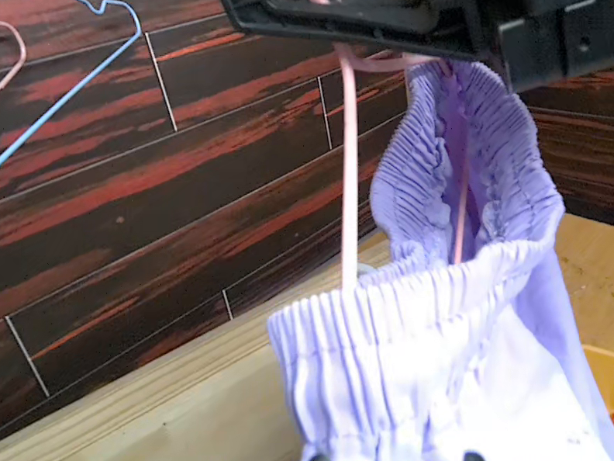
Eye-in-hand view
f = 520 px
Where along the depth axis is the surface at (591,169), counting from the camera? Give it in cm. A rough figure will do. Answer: Estimated at 77 cm.
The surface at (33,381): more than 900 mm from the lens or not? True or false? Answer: False
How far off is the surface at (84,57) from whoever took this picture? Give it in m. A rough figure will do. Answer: 0.57 m or so.
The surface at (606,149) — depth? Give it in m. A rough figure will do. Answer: 0.74 m or so.
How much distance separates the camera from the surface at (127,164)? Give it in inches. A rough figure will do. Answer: Its depth is about 25 in.
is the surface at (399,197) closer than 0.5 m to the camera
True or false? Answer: True
